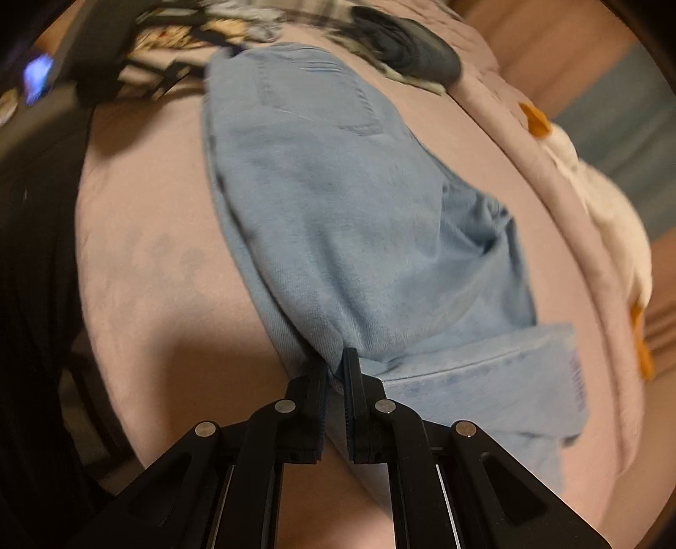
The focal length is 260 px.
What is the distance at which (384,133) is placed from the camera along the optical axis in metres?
0.188

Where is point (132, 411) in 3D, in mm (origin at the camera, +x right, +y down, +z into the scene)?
(-88, 54, 75)

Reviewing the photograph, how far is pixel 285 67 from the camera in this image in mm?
180

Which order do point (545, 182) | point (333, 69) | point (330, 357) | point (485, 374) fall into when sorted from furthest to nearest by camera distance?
point (545, 182) → point (333, 69) → point (485, 374) → point (330, 357)

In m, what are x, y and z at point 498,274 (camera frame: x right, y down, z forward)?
(0.124, -0.009, 0.176)

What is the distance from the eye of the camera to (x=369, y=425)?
0.227 feet

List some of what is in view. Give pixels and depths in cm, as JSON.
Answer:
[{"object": "bed", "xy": [148, 254], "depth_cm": 10.1}, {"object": "jeans", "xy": [359, 219], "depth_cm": 13.7}]

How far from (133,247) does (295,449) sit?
116 mm

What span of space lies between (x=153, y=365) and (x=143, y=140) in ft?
0.467

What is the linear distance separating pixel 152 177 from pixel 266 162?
70mm

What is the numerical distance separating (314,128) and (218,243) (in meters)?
0.102

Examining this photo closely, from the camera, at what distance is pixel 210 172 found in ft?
0.403

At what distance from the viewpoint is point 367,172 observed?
0.154 metres

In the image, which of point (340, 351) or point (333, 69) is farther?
point (333, 69)

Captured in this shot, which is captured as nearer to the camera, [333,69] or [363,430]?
[363,430]

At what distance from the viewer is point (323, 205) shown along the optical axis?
0.132m

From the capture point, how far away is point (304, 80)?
181 millimetres

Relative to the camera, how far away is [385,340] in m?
0.122
